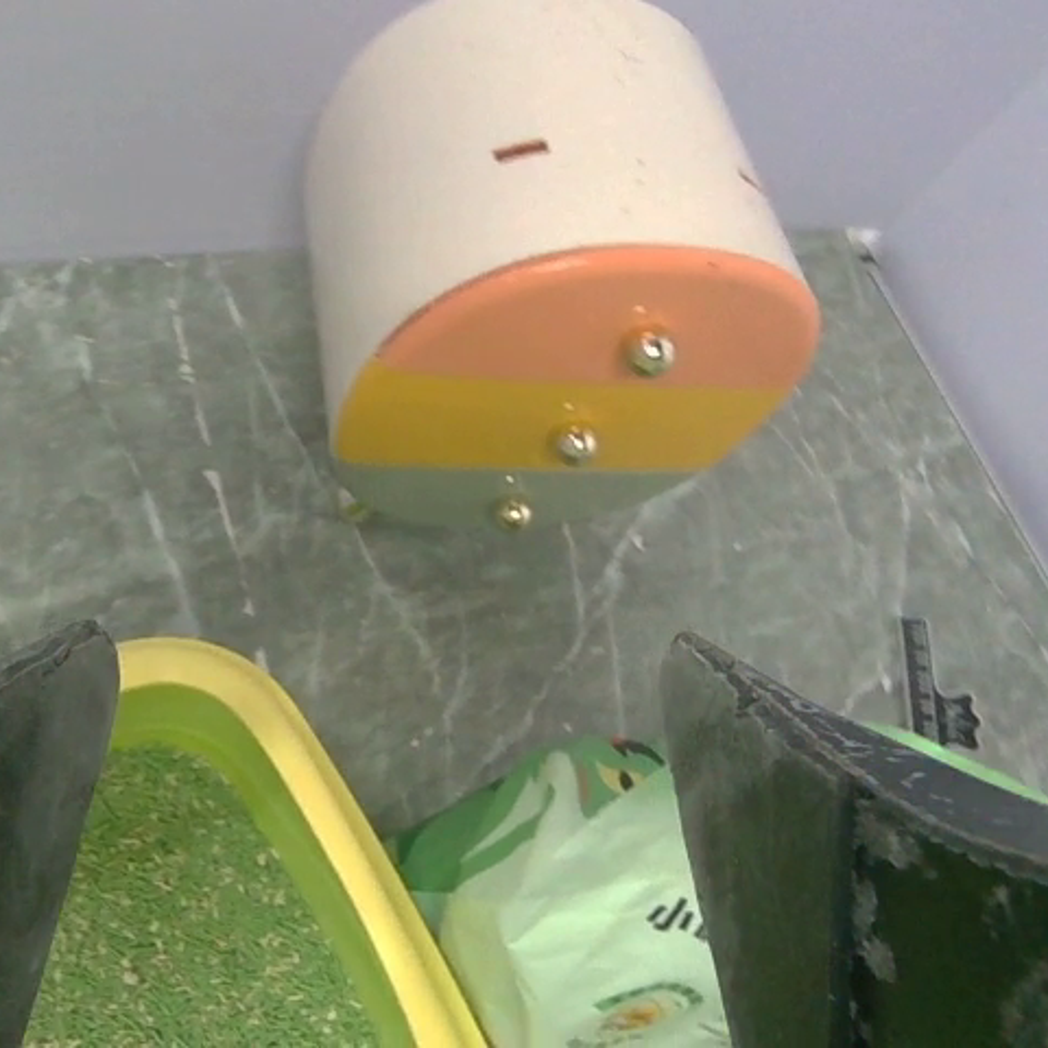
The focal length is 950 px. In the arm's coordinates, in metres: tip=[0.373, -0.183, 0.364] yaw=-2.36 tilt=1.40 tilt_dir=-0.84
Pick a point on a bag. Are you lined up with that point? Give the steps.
Bag: pixel (544, 872)
Where the gripper would land if lowered vertically: (191, 907)
Error right in the image: about 0.088 m
Error up in the image: about -0.009 m (as if seen from straight overhead; perspective puts the point's pixel above the landing spot)
Image right, in the arm's axes = (cos(yaw), sin(yaw)) = (cos(-2.36), sin(-2.36)) = (-0.710, -0.704)
Image up, in the arm's axes = (-sin(yaw), cos(yaw)) = (0.704, -0.710)
Move = error right * image right + error up * image up = 0.088 * (-0.710, -0.704) + (-0.009) * (0.704, -0.710) = (-0.069, -0.056) m
New position = tip + move = (0.373, -0.183) + (-0.069, -0.056) = (0.304, -0.239) m
Length of the move = sqrt((-0.069)^2 + (-0.056)^2) = 0.089 m
Lined up (within 0.02 m)? 0.089 >= 0.02, so no
